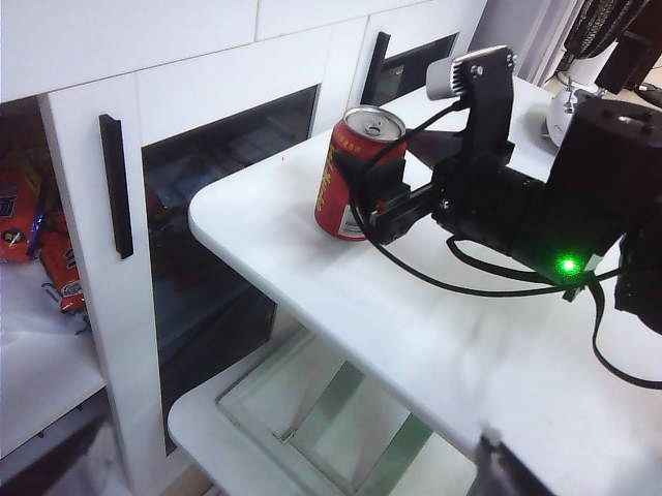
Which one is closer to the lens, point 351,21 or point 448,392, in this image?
point 448,392

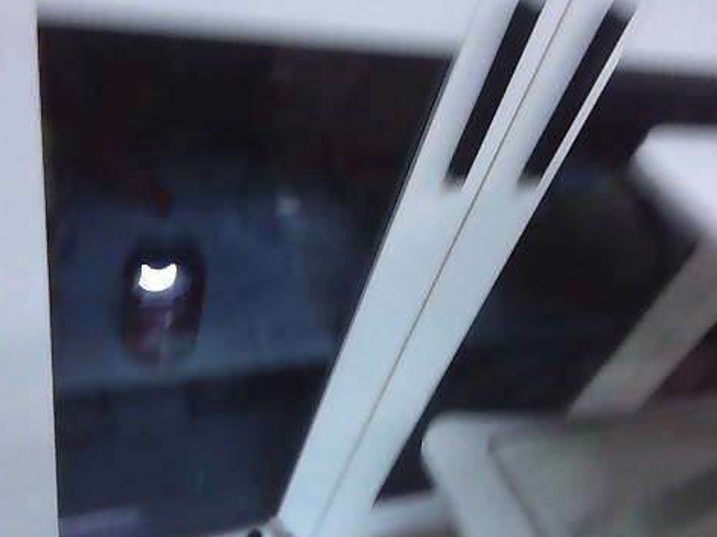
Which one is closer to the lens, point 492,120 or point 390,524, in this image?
point 492,120

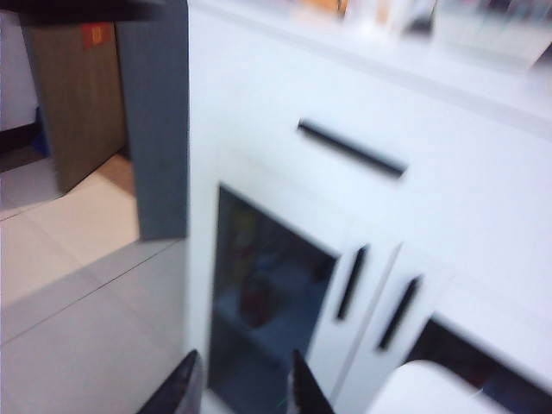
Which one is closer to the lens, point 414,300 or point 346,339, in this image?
point 414,300

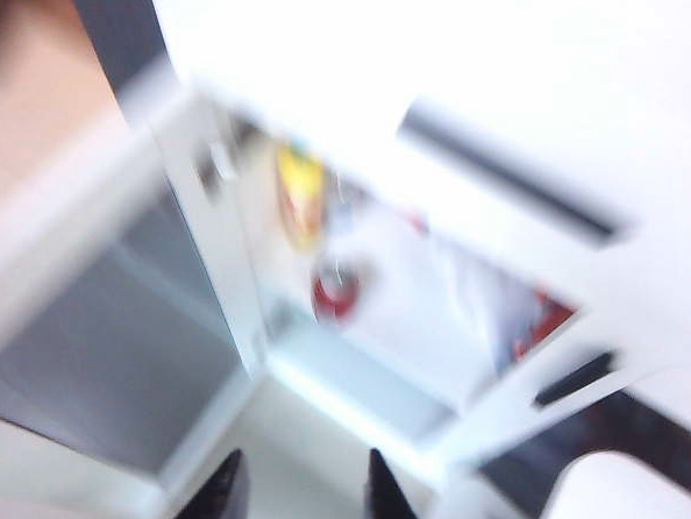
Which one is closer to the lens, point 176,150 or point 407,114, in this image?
point 407,114

